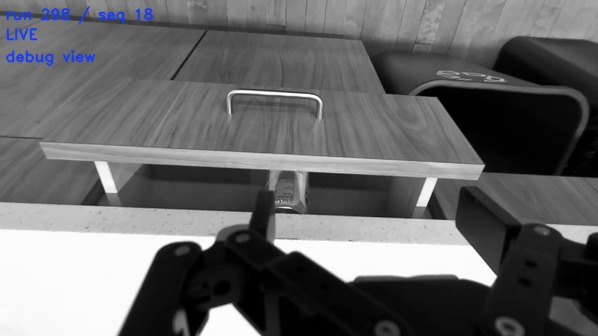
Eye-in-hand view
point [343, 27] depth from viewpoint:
1039 millimeters.
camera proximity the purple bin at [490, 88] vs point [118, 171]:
Point [118, 171].
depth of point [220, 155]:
342 millimeters.
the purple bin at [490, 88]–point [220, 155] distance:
548 millimeters.
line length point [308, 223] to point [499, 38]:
1039 millimeters.
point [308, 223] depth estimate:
357 millimeters.
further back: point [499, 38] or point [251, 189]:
Point [499, 38].
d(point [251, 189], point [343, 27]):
739 millimeters.
